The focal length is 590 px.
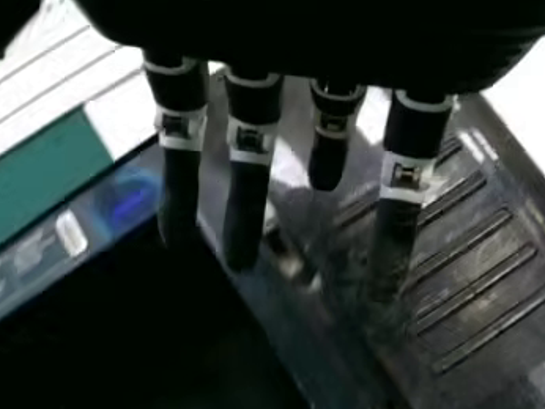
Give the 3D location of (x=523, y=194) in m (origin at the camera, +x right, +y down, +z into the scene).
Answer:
(0.110, -0.005, 0.244)

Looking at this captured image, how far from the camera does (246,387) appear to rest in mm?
550

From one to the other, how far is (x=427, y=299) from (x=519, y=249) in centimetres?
4.6

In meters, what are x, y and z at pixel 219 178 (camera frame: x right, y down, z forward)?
(-0.025, -0.012, 0.275)

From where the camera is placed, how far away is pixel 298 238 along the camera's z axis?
252mm

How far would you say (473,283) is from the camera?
9.38 inches

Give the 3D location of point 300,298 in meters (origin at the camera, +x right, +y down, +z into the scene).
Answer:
(0.012, 0.043, 0.270)

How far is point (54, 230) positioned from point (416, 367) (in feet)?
0.593

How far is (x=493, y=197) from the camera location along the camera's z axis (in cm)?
24.5

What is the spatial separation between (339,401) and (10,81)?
529mm

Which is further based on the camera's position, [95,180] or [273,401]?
[273,401]

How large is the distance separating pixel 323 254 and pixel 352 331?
0.127ft

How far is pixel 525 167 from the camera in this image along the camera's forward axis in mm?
246

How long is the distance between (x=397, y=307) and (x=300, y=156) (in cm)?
7.9

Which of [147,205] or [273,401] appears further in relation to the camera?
[273,401]

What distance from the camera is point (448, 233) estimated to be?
0.801 ft

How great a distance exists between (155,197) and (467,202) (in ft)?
0.472

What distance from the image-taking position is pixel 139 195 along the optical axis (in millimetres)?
278

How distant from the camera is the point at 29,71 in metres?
0.613

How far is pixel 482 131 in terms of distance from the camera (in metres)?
0.252
